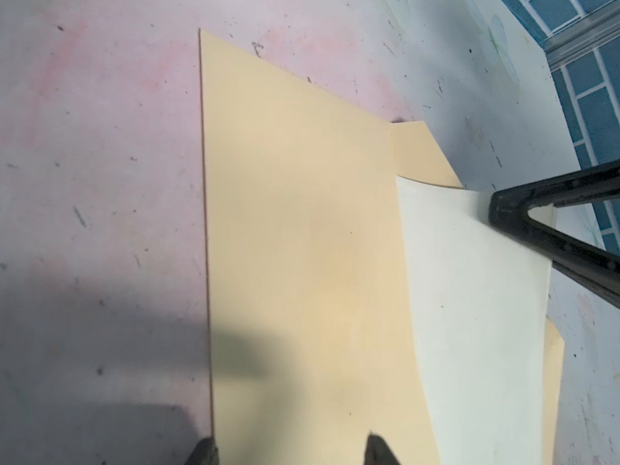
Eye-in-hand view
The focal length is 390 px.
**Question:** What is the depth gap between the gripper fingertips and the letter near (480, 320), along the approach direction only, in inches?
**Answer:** roughly 3.1 in

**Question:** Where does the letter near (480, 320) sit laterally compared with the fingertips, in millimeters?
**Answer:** right 90 mm

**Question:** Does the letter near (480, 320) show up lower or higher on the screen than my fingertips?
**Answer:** higher

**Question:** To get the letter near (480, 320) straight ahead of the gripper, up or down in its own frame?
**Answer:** down

